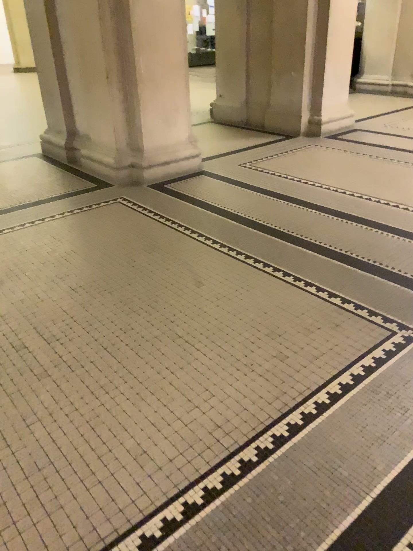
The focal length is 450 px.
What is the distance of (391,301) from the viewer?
2.34 meters

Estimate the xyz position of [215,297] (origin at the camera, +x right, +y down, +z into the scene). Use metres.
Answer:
(0.05, 0.15, 2.48)

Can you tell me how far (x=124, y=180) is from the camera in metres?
4.32

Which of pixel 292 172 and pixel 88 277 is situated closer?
pixel 88 277

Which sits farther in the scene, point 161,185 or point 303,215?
point 161,185

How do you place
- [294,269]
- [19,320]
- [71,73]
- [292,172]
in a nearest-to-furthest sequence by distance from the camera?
[19,320], [294,269], [292,172], [71,73]

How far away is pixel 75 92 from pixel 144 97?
117 centimetres

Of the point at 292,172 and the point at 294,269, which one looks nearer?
the point at 294,269

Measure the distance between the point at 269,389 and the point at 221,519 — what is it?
1.91 ft

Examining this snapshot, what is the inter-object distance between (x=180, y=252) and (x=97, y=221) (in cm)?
89

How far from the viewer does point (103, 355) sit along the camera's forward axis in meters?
2.07

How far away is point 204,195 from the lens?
3936 millimetres

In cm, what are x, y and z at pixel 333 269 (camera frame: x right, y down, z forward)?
(76, 0, 270)

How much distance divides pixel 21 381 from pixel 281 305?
1293mm

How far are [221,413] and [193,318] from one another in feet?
2.16

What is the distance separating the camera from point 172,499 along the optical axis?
1409 mm

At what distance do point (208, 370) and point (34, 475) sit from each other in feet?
2.53

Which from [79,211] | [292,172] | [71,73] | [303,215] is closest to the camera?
[303,215]

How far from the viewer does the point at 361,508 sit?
4.50 ft

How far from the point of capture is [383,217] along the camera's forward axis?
3350mm

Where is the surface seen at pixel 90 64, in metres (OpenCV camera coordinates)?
(-1.09, -1.93, 4.29)

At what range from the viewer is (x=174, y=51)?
13.6 ft

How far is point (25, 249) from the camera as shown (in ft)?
10.2
